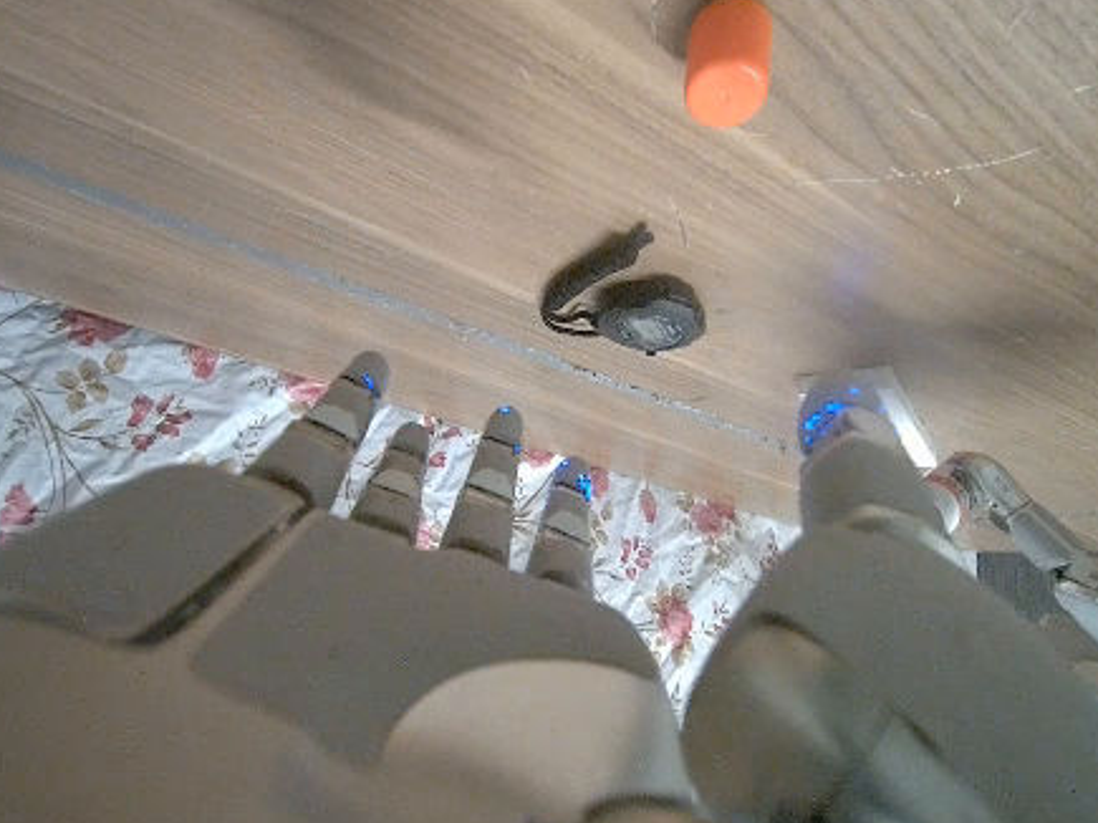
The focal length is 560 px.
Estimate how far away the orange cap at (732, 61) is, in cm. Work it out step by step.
Real span: about 2.4 cm
Edge pixels: (686, 59), (767, 64)
Span in pixels = sqrt((767 - 686)^2 + (64 - 59)^2) = 81 px
Distance from the camera = focal length * real span / span in pixels = 560 * 2.4 / 81 = 16.6 cm
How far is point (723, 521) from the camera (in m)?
0.845
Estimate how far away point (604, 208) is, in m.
0.281
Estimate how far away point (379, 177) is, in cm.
28.7
